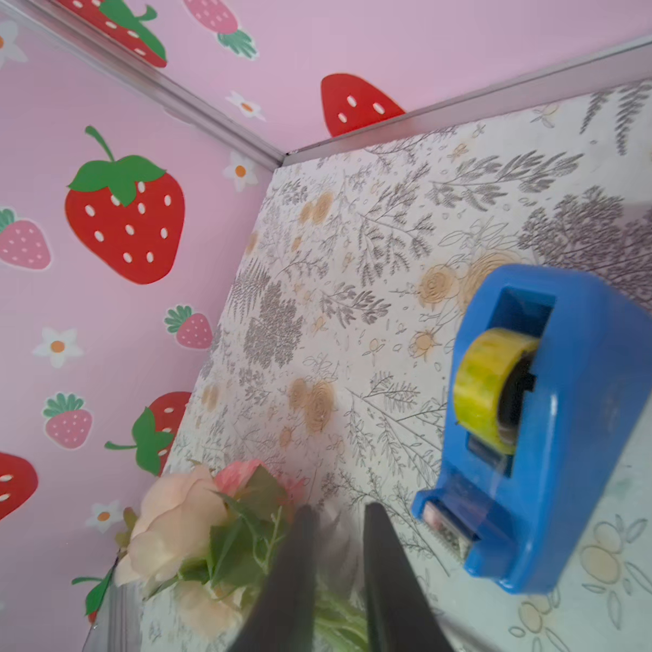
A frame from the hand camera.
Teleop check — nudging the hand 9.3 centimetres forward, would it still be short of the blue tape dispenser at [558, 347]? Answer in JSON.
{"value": false}
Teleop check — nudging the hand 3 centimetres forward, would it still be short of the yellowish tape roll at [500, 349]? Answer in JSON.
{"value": true}
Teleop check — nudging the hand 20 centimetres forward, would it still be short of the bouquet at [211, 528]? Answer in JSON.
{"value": false}
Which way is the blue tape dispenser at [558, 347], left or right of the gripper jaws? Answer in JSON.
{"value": "right"}
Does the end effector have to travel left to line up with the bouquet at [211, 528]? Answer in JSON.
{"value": true}
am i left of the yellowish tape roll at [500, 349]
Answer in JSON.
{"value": true}
